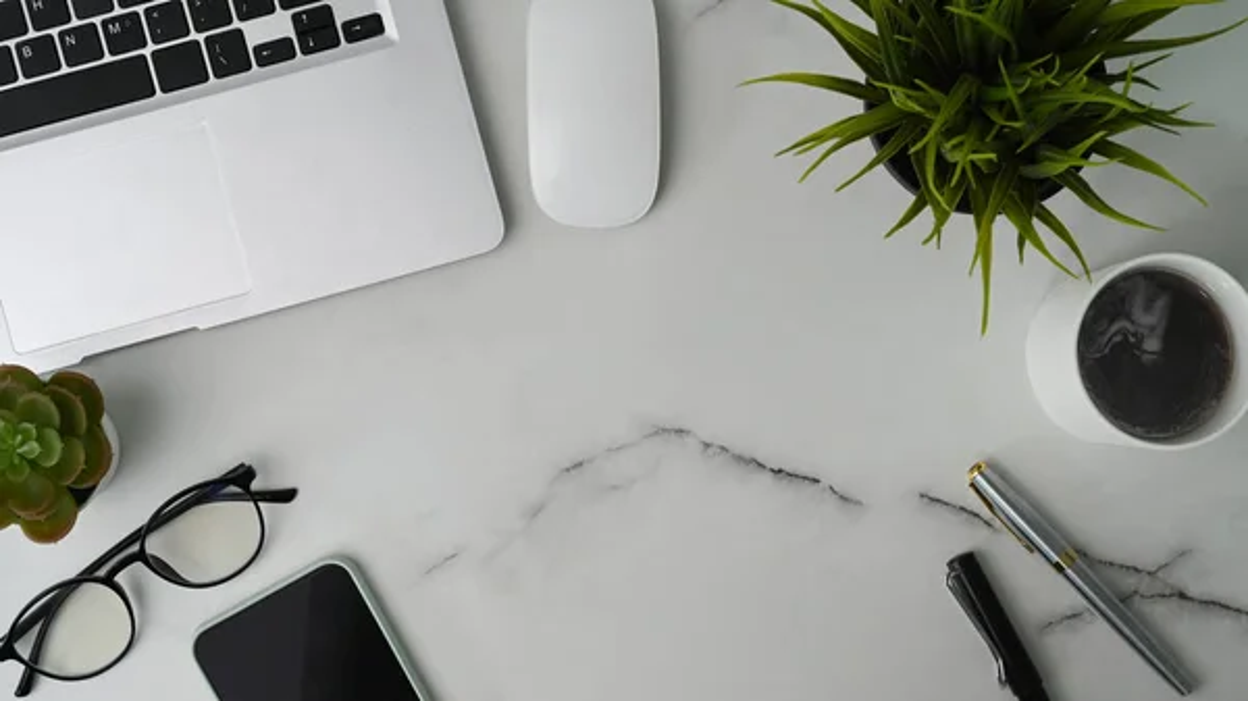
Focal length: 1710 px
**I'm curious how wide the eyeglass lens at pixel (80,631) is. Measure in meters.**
0.048 m

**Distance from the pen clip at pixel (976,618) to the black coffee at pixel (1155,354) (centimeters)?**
13.1 cm

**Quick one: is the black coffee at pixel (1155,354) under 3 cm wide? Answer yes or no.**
No

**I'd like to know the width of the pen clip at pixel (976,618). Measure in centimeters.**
0.5 cm

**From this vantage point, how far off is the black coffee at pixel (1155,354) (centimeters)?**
67.3 cm

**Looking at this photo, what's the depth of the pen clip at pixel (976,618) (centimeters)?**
70.8 cm

